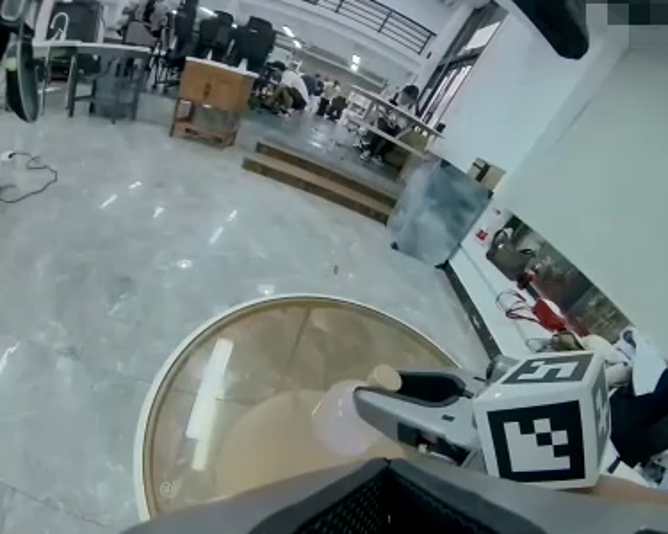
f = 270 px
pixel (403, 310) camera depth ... 1.50 m
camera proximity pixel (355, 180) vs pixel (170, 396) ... pixel (170, 396)
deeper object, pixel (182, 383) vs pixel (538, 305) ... pixel (538, 305)
